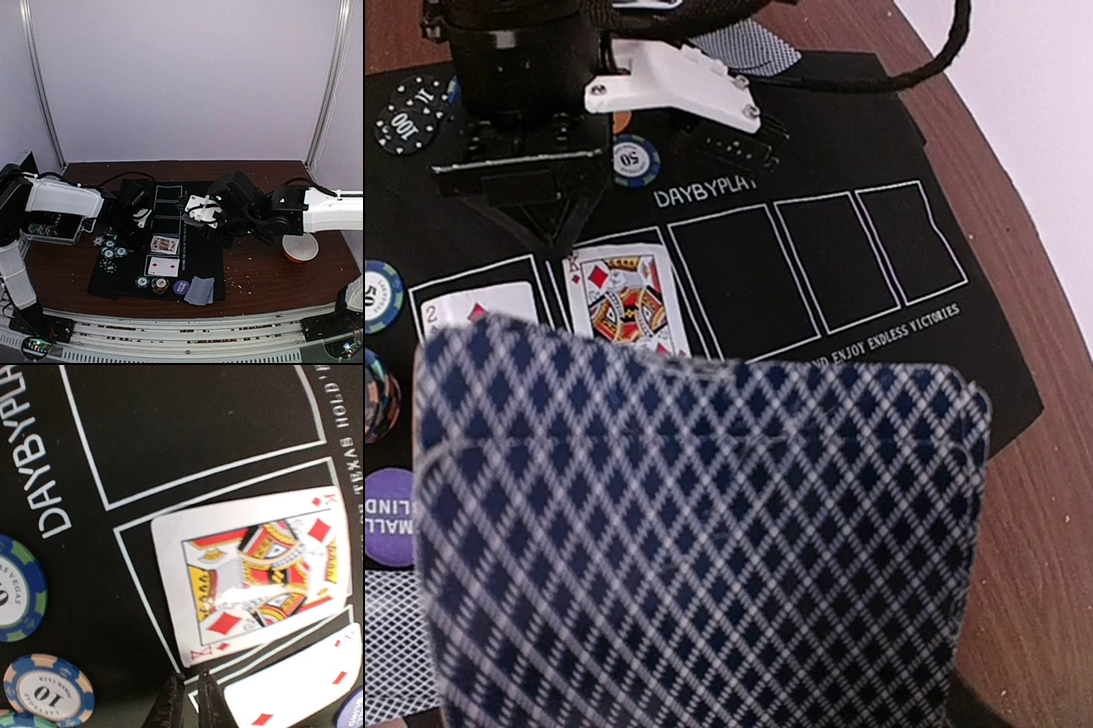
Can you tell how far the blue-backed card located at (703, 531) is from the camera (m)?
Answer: Around 0.048 m.
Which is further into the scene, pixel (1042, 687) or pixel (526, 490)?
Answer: Pixel (1042, 687) is more distant.
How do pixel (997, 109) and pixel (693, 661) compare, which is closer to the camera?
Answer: That's pixel (693, 661).
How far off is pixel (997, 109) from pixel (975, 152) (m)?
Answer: Close to 0.076 m.
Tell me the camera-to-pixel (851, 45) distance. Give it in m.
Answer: Estimated at 0.434 m.
